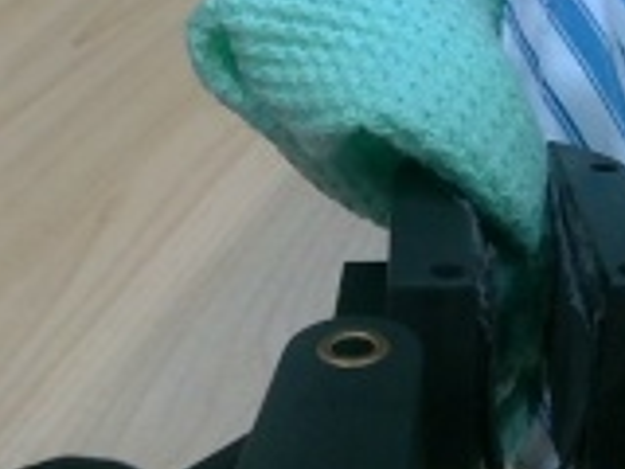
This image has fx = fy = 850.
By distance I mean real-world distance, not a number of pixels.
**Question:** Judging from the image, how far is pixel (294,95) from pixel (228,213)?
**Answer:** Roughly 7.1 inches.

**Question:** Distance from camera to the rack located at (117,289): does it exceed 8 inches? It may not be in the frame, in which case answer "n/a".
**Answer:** n/a

